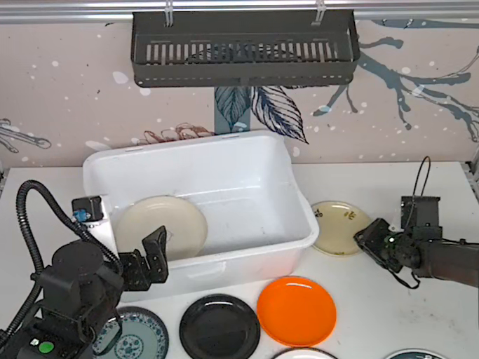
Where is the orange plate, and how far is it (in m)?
(294, 310), 0.990 m
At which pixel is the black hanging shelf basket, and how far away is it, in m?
(169, 51), 0.967 m
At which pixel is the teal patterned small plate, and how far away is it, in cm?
(142, 357), 93.3 cm
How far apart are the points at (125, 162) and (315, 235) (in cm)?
42.6
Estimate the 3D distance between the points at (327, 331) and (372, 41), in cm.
59.5
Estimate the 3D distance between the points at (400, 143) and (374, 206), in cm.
19.1
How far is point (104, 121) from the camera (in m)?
1.206
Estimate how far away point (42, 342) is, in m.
0.566
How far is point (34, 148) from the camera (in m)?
1.250
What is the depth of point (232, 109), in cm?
118.5
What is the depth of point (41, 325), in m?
0.600
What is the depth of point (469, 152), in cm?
126.3
